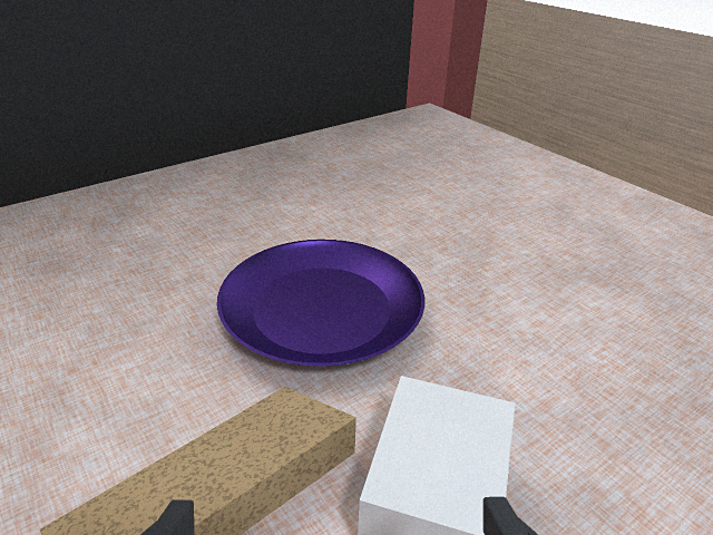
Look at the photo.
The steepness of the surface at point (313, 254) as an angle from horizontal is 28 degrees.
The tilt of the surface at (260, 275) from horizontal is 26 degrees.
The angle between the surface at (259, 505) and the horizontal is 90 degrees.
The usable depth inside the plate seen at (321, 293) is 0.012m.
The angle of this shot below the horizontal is 34 degrees.
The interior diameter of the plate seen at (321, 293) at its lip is 0.138m.
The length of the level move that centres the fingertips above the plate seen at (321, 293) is 0.233m.
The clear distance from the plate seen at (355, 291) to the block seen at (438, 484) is 0.042m.
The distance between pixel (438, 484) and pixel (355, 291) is 0.193m.
